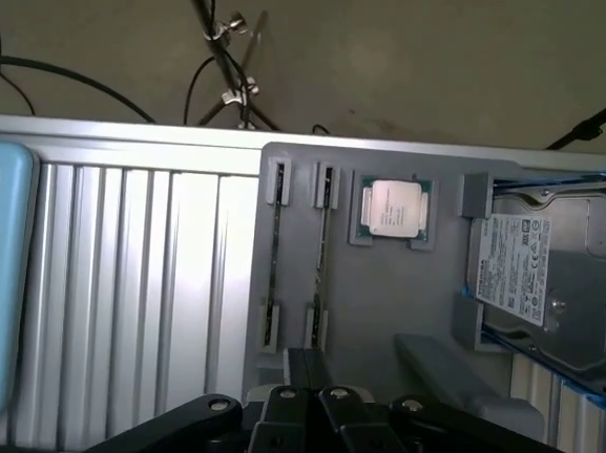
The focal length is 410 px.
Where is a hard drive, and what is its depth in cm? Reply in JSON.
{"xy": [528, 264], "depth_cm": 24.3}
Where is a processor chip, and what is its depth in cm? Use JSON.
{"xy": [393, 207], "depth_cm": 31.2}
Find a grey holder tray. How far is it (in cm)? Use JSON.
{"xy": [397, 296], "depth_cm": 32.5}
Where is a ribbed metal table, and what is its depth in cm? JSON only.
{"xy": [145, 275], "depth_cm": 33.5}
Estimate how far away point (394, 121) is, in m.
1.188
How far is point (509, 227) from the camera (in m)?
0.266
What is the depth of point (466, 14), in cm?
119.6
